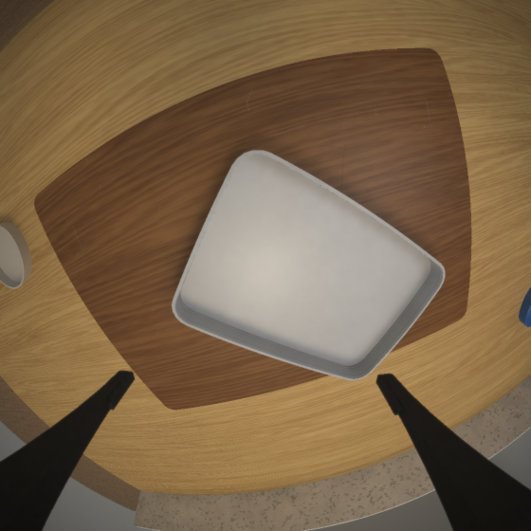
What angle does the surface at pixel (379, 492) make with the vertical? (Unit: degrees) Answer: 0°
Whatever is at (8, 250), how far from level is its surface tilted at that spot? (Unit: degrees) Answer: 0°
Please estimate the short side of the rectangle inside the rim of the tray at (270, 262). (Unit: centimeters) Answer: 14.9 cm
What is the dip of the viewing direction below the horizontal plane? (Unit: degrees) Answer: 66°
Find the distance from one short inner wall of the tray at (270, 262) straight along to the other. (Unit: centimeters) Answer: 21.2 cm
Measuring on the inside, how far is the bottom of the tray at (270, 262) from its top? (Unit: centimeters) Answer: 2.1 cm
